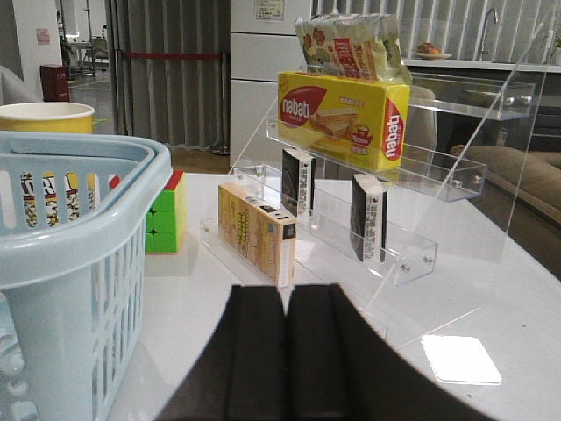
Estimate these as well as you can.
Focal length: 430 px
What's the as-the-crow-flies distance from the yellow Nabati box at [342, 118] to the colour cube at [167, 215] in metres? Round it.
Around 0.25 metres, point to point.
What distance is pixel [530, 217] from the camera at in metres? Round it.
1.20 metres from the camera.
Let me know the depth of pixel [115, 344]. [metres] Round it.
I'd say 0.31 metres.
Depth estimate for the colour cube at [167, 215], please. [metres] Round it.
Its depth is about 0.56 metres.
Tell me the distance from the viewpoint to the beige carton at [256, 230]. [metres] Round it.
It's 0.52 metres away.
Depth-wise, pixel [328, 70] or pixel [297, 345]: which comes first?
Pixel [297, 345] is closer.
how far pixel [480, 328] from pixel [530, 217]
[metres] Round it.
Close to 0.89 metres.
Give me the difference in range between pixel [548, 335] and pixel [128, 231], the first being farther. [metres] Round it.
Approximately 0.21 metres.
